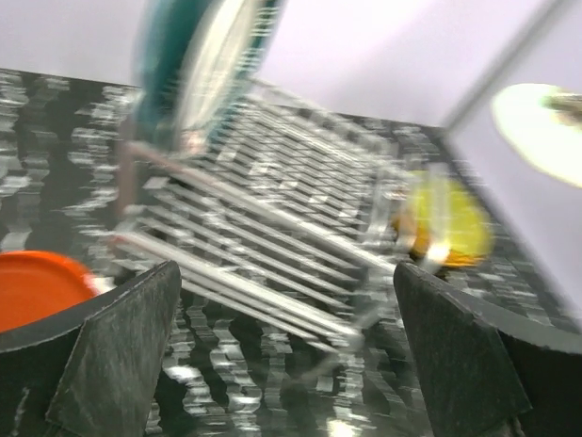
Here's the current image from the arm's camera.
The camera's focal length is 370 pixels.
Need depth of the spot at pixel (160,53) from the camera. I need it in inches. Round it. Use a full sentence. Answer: In this image, the depth of the spot at pixel (160,53) is roughly 10 in.
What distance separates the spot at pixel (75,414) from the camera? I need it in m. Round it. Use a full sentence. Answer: The depth of the spot at pixel (75,414) is 0.08 m.
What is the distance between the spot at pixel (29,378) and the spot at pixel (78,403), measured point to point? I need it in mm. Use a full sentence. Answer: The segment joining the spot at pixel (29,378) and the spot at pixel (78,403) has a length of 19 mm.
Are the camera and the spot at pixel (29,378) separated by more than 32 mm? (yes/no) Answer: yes
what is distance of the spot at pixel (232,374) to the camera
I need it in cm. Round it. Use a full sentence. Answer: In this image, the depth of the spot at pixel (232,374) is roughly 43 cm.
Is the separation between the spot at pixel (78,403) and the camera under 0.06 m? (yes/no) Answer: no
